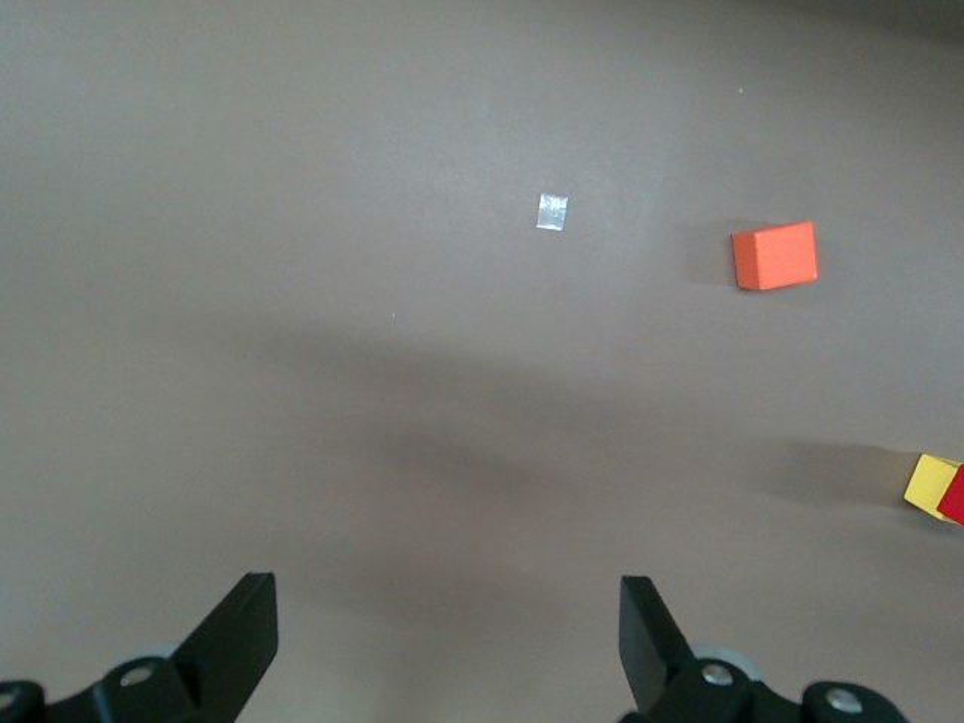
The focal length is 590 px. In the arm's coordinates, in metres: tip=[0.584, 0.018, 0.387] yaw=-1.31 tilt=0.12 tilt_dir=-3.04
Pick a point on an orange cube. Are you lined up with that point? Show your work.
Orange cube: at (774, 255)
Spot straight below the gripper: (483, 346)
Gap right in the picture ≈ 0.246 m
Gap up in the picture ≈ 0.081 m
Picture right, in the arm's axes = (cos(yaw), sin(yaw)) = (cos(-1.31), sin(-1.31)) = (0.258, -0.966)
Picture up, in the arm's axes = (-sin(yaw), cos(yaw)) = (0.966, 0.258)
Move = gap right * picture right + gap up * picture up = 0.246 * (0.258, -0.966) + 0.081 * (0.966, 0.258) = (0.142, -0.217) m
New position = tip + move = (0.584, 0.018) + (0.142, -0.217) = (0.726, -0.199) m
Distance to move = sqrt(0.142^2 + (-0.217)^2) = 0.259 m
Lined up (within 0.02 m)? 0.259 >= 0.02, so no
